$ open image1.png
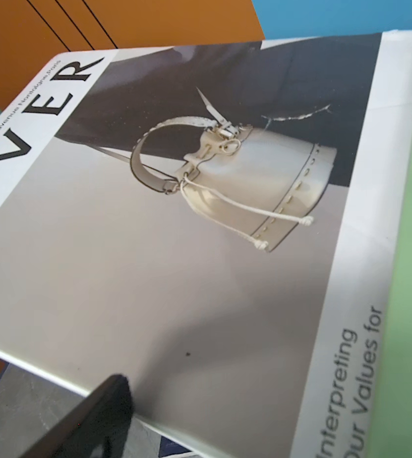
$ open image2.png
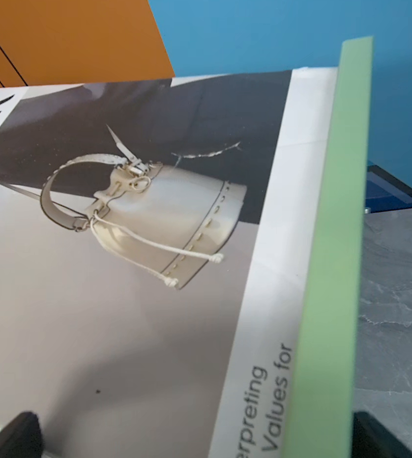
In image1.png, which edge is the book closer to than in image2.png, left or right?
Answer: right
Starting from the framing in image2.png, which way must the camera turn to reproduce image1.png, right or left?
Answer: left
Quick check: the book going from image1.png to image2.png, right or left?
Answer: left
